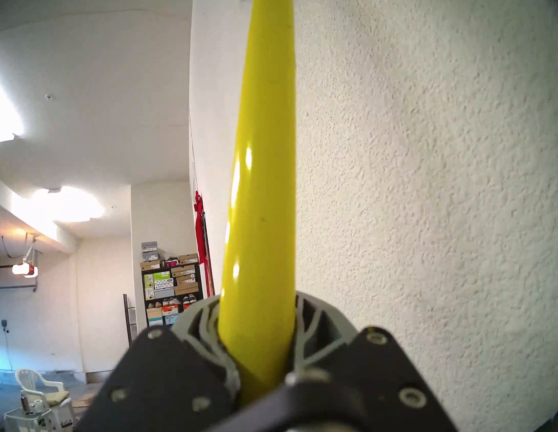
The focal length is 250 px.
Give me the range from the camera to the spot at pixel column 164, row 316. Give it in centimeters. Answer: That's 282.4 centimeters.
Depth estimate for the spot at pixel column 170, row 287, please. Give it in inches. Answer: Estimated at 115.8 inches.
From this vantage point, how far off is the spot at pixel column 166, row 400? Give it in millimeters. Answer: Around 51 millimeters.
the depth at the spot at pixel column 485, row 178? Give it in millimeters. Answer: 110 millimeters, roughly.
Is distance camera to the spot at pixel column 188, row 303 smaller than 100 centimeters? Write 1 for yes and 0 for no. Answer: 0
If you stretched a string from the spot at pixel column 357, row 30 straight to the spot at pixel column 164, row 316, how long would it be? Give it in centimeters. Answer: It comes to 330.7 centimeters.
